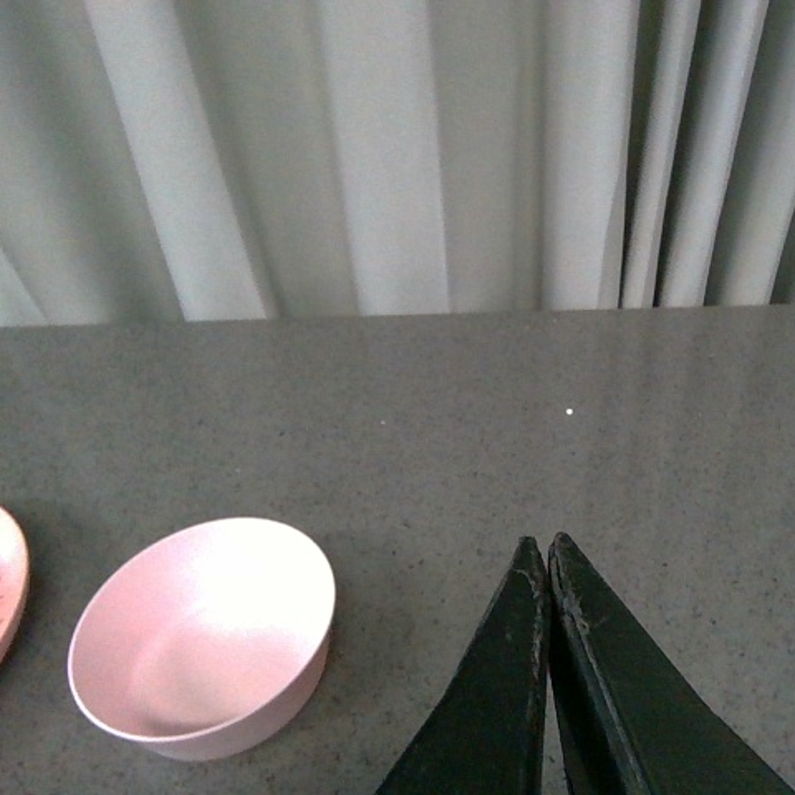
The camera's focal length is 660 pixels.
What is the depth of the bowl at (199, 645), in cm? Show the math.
Physical size ≈ 12.1 cm
Opposite edges: (158, 752), (251, 519)
Apparent size = √((251 - 158)² + (752 - 519)²) = 251 px
Depth = focal length × physical size / apparent size = 660 × 12.1 / 251 = 31.8 cm
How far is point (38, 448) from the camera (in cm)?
48.9
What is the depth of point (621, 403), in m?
0.535
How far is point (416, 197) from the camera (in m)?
0.582
